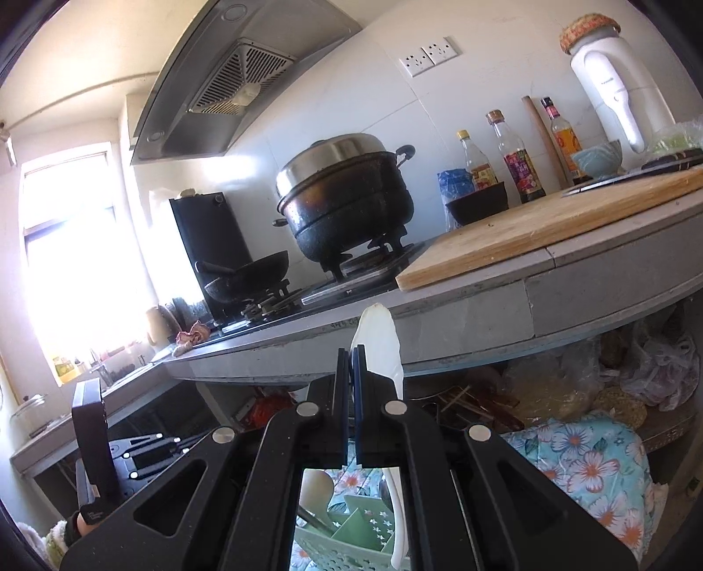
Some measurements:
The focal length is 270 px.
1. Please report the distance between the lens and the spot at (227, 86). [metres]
0.678
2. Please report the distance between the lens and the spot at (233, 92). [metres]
0.713
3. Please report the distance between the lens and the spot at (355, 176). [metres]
0.454
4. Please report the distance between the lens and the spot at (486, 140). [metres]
0.585
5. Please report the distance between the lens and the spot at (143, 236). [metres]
1.265
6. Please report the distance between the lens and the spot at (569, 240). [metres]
0.179
